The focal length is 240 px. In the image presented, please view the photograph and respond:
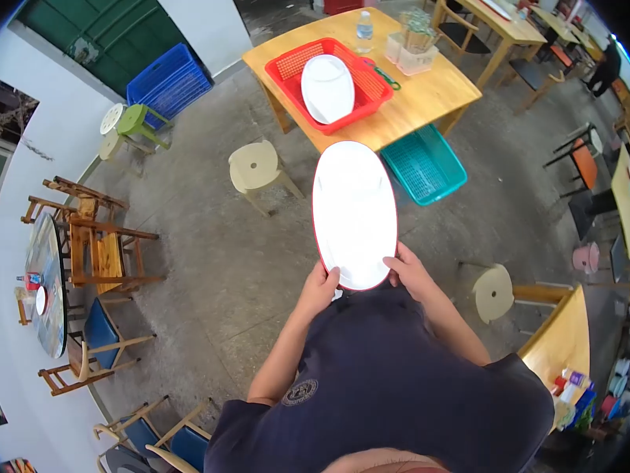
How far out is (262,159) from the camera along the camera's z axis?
1117 mm

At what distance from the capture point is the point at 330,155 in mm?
544

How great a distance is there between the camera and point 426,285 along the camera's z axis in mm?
435

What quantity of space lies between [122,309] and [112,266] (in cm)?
65.0

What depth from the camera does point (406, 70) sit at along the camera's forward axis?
767mm

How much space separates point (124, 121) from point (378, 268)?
1984 millimetres

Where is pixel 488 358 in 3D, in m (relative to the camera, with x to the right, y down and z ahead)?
(0.340, 0.229, 0.337)

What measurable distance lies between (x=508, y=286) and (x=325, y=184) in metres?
1.080

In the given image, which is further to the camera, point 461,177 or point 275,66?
point 461,177

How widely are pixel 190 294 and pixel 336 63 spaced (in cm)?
159.9

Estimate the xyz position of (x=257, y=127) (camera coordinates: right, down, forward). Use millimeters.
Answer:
(-418, -810, 1638)

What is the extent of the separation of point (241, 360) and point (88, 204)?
5.589ft

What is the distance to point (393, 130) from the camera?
752 mm

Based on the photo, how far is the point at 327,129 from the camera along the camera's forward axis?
2.347ft

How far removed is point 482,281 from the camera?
93.1cm

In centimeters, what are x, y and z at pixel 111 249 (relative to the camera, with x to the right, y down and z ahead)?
(-134.7, 6.7, 120.1)

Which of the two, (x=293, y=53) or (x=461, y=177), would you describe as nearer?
(x=293, y=53)

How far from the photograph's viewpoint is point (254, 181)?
1.115 metres

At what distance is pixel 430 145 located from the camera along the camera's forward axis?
39.17 inches

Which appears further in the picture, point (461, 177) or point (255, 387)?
point (461, 177)

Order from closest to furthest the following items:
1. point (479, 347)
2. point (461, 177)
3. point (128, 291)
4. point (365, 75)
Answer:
point (479, 347), point (365, 75), point (461, 177), point (128, 291)

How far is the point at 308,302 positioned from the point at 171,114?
2.227 metres

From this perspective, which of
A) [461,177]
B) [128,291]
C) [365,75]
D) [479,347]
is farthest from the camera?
[128,291]
